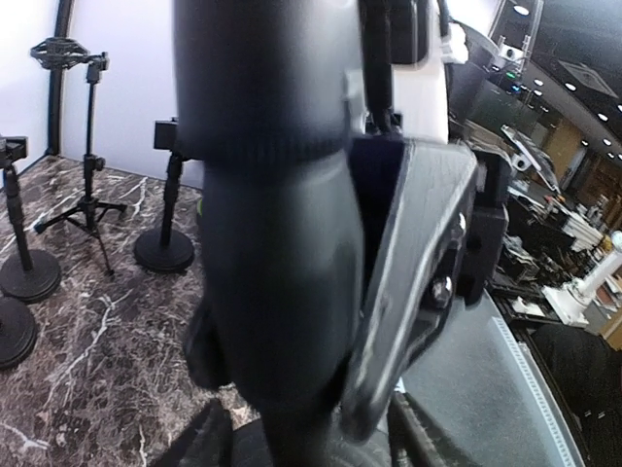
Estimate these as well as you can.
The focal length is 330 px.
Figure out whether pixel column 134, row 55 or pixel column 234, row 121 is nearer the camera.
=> Pixel column 234, row 121.
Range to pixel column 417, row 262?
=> 6.1 centimetres.
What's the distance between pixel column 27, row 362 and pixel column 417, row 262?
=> 46.5 centimetres.
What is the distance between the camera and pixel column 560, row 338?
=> 66.0 centimetres.
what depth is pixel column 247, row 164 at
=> 4.4 centimetres.
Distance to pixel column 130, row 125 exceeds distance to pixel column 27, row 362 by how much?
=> 43.5 centimetres.
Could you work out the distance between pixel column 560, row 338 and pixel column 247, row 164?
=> 95.5 centimetres.
